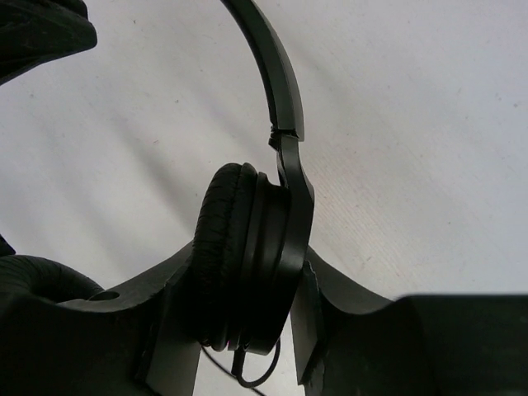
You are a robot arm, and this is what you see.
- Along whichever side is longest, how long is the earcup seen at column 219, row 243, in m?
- 0.062 meters
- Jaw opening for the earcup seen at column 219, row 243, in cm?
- 1.6 centimeters
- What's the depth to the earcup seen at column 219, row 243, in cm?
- 9.9 centimeters
